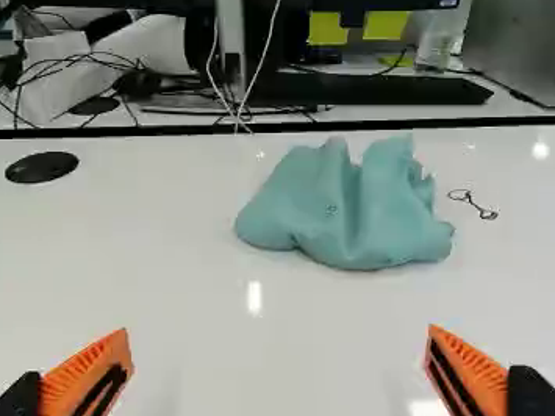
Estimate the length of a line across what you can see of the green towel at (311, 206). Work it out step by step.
Actual size ≈ 21.4 cm
Endpoints: (240, 211), (433, 199)
Size in pixels = √((433 − 240)² + (211 − 199)²) = 193 px
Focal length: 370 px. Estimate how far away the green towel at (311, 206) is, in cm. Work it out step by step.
Distance = focal length × actual size ÷ size in pixels = 370 × 21.4 ÷ 193 = 41.0 cm
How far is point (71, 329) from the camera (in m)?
0.29
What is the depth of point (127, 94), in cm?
66.6
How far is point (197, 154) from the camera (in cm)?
52.5
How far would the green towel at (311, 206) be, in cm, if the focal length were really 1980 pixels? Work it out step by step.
Distance = focal length × actual size ÷ size in pixels = 1980 × 21.4 ÷ 193 = 219.5 cm
